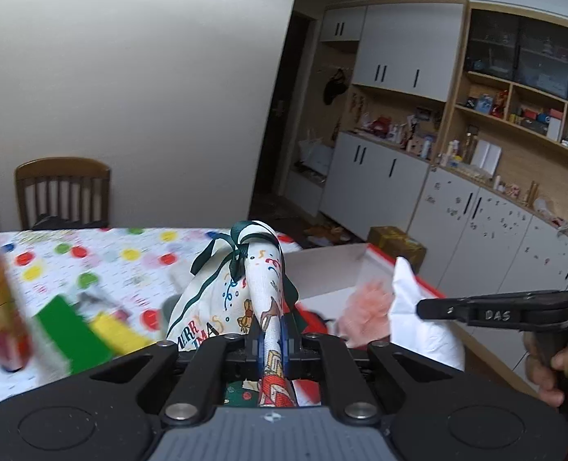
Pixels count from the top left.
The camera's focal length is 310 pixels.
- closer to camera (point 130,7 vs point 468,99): Point 130,7.
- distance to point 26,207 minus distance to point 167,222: -44 centimetres.
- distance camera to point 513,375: 137 centimetres.
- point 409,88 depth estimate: 200 centimetres.
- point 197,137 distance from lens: 129 centimetres.
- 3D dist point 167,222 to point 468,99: 216 centimetres.
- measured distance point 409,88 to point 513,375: 213 centimetres.
